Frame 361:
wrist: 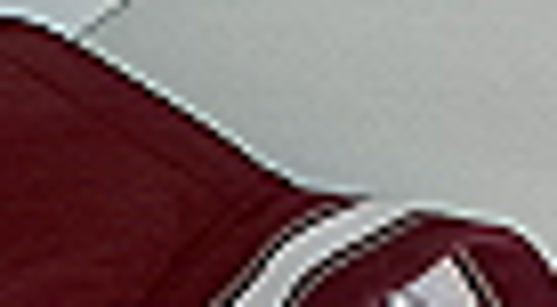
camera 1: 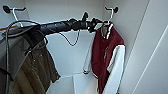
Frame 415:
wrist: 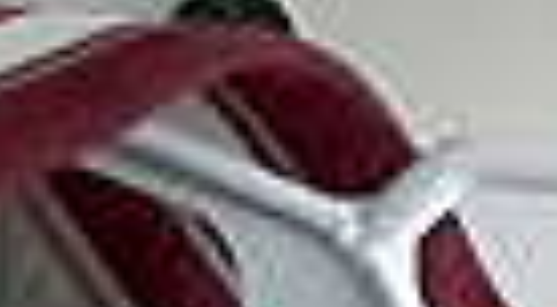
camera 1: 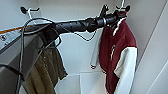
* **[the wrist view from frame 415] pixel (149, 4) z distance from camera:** 27.1 centimeters
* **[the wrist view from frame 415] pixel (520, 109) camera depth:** 26.9 centimeters
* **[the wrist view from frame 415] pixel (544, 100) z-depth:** 27.1 centimeters
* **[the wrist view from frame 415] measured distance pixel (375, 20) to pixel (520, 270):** 10.7 centimeters
